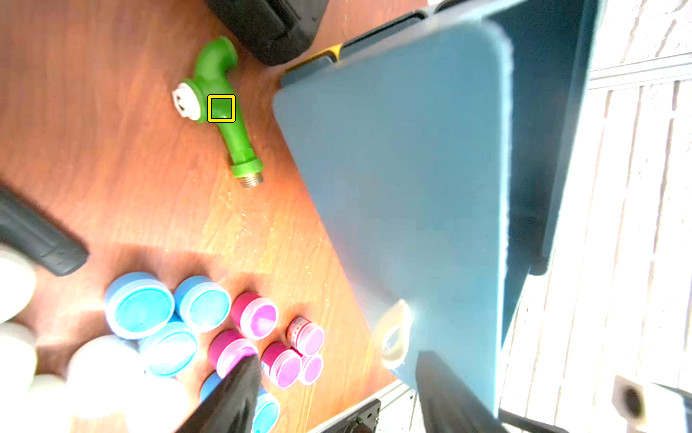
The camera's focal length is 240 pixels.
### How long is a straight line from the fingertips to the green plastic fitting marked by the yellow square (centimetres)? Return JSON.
{"estimate_cm": 18.5}

